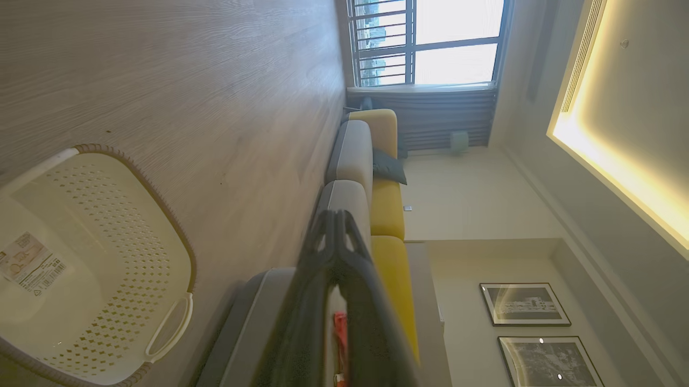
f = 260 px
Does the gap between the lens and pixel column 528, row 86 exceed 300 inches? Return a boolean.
False

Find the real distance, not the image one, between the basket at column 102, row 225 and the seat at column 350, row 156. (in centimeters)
197.2 centimeters

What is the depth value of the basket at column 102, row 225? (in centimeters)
41.9 centimeters

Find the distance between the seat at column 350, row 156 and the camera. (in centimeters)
230.7 centimeters

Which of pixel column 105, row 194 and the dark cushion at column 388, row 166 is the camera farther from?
The dark cushion at column 388, row 166

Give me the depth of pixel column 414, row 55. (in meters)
3.950 meters

